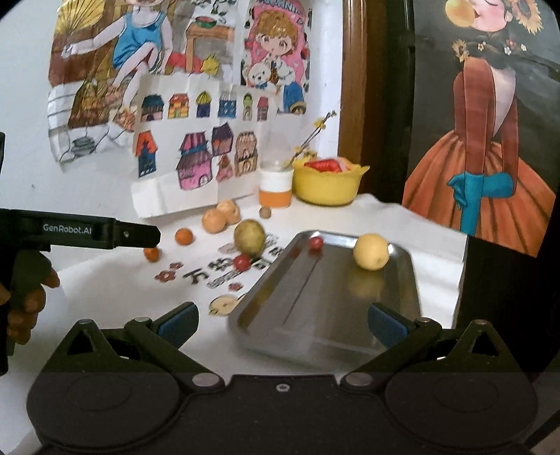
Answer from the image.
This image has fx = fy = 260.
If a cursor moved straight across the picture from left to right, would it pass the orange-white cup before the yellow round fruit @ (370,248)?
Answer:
Yes.
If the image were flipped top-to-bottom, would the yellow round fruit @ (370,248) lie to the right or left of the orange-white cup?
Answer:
Right.
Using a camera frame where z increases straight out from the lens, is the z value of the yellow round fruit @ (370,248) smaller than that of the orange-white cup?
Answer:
Yes.
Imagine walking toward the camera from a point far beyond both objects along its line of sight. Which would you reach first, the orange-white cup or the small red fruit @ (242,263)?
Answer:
The orange-white cup.
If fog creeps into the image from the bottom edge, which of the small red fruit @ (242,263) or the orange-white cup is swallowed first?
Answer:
The small red fruit.
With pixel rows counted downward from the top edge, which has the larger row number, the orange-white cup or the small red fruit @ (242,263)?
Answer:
The small red fruit.
